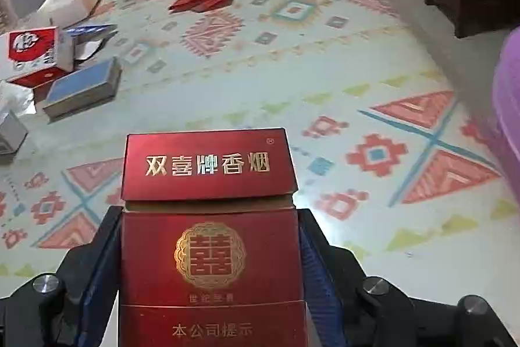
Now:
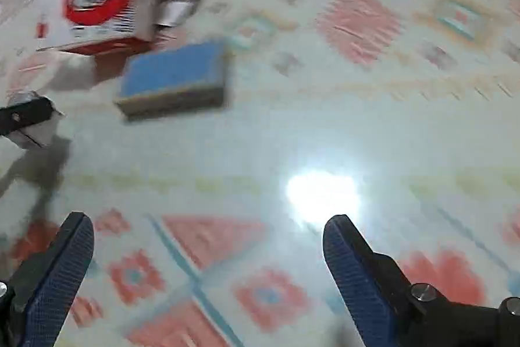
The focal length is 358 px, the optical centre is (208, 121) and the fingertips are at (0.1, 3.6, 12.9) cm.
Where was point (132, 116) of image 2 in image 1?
[54, 117]
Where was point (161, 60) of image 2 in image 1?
[72, 77]
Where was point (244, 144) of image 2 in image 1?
[122, 117]
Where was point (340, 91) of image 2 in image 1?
[189, 75]
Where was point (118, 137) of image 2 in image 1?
[45, 131]
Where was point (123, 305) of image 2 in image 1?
[38, 226]
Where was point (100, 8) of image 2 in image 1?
[33, 48]
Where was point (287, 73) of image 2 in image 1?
[156, 72]
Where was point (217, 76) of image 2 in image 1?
[106, 80]
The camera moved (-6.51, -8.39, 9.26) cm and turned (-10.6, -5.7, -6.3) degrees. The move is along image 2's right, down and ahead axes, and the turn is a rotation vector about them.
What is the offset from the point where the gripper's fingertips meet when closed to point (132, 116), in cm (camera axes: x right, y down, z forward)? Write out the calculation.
Same point in image 1: (54, 117)
Lens distortion: small
Without the rotation = (54, 117) rotated by (10.6, 5.7, 6.3) degrees = (97, 36)
Disparity in y = 36 - 116 = -80 px
Pixels from centre = 36 - 121 = -85 px
Depth = (focal length * move down - pixels from centre * move ahead) / disparity = (358 * (-8.39) - (-85) * 9.26) / (-80) = (-3003.62 - (-787.1)) / (-80) = -2216.52 / (-80) = 27.7 cm
Right of the camera = (x - centre x) * depth / focal length = (132 - 208) * 27.7 / 358 = -5.9 cm
Down from the camera = (y - centre y) * depth / focal length = (116 - 121) * 27.7 / 358 = -0.4 cm
Offset = (right, down, depth) - fingertips = (-5.9, -0.4, 27.7) - (0.1, 3.6, 12.9) = (-6.0, -4.0, 14.8) cm
Would closing now pinch that exact spot? no
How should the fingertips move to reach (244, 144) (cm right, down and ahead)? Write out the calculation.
Same point in image 1: (122, 117)
Lens distortion: small
Without the rotation = (122, 117) rotated by (10.6, 5.7, 6.3) degrees = (162, 43)
Disparity in y = 43 - 144 = -101 px
Pixels from centre = 43 - 121 = -78 px
Depth = (focal length * move down - pixels from centre * move ahead) / disparity = (358 * (-8.39) - (-78) * 9.26) / (-101) = (-3003.62 - (-722.28)) / (-101) = -2281.34 / (-101) = 22.6 cm
Right of the camera = (x - centre x) * depth / focal length = (244 - 208) * 22.6 / 358 = 2.3 cm
Down from the camera = (y - centre y) * depth / focal length = (144 - 121) * 22.6 / 358 = 1.5 cm
Offset = (right, down, depth) - fingertips = (2.3, 1.5, 22.6) - (0.1, 3.6, 12.9) = (2.2, -2.1, 9.7) cm
Would closing now pinch that exact spot? no
